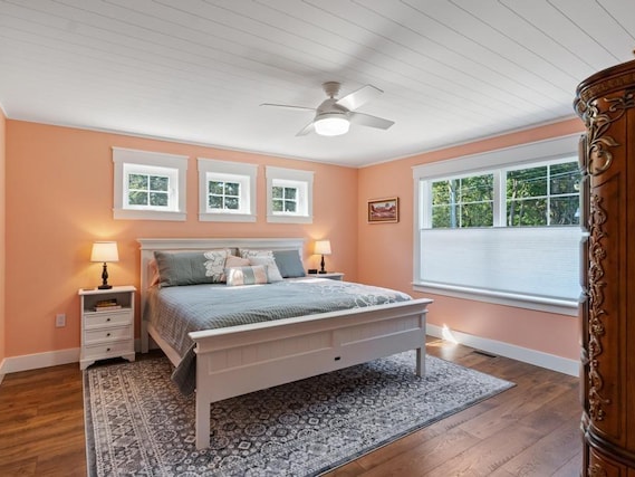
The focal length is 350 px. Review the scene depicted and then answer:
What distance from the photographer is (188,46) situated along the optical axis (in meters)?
2.10

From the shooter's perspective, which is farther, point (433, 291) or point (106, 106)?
point (433, 291)

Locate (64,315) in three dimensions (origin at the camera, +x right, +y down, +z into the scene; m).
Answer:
(-2.56, 0.78, 3.48)

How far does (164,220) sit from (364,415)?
117 inches

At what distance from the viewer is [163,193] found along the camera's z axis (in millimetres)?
4125

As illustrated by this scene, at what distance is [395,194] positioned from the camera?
511 cm

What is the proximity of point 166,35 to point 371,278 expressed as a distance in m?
4.30

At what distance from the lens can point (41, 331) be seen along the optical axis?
3.38 m

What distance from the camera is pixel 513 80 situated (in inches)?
105

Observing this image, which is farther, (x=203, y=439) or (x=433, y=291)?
(x=433, y=291)

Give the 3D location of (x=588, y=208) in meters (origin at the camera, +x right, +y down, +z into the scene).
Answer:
(0.71, -0.08, 0.97)

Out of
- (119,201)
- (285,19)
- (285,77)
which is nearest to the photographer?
(285,19)

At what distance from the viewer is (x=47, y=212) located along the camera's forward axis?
3402 millimetres

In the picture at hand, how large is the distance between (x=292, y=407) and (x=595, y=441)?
2.04 metres

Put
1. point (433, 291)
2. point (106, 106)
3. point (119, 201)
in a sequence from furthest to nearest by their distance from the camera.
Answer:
point (433, 291) > point (119, 201) > point (106, 106)

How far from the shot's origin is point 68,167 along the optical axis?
352cm

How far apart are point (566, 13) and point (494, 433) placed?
248cm

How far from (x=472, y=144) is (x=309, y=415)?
136 inches

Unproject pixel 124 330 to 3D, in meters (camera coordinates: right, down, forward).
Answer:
(-1.93, 0.91, 3.47)

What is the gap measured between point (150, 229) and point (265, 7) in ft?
9.68

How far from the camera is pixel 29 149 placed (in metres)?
3.32

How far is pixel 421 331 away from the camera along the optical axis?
3.26m
